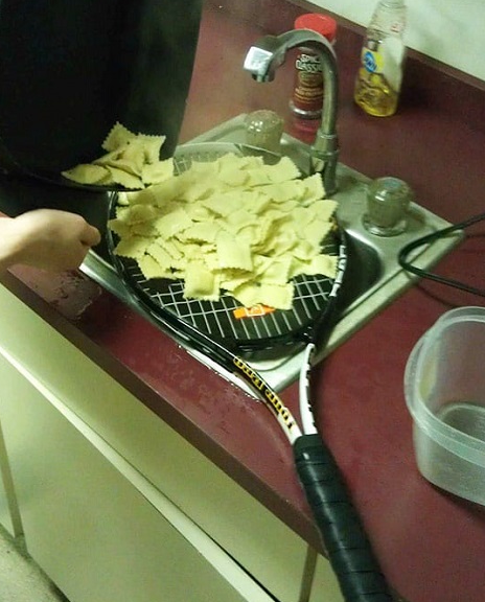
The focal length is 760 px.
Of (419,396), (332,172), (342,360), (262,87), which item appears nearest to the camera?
(419,396)

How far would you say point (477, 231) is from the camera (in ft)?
2.89

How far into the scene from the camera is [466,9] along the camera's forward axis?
3.22 ft

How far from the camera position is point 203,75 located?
1.14m

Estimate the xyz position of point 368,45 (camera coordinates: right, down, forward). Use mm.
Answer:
(170, -344, 1033)

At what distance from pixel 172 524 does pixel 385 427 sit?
301mm

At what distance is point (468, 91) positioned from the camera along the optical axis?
3.31 ft

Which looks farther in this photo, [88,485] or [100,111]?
[88,485]

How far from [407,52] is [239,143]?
0.27 m

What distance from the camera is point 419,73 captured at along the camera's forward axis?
3.43ft

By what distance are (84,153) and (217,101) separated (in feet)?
1.17

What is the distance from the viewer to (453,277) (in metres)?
0.82

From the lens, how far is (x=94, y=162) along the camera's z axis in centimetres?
80

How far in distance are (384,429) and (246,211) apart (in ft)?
0.91

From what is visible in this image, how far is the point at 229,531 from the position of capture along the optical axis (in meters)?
0.76

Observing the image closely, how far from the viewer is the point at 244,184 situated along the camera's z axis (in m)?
0.86

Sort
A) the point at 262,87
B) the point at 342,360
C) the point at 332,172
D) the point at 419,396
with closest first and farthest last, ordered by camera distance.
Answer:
the point at 419,396
the point at 342,360
the point at 332,172
the point at 262,87

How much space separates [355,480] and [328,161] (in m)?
0.42

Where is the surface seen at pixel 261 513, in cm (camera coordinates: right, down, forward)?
(2, 19, 69)

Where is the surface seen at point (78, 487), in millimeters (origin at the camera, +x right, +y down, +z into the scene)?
(-218, 249, 1015)

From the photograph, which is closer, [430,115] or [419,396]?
[419,396]

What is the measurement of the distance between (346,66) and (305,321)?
0.53 m

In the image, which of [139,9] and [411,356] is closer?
[411,356]
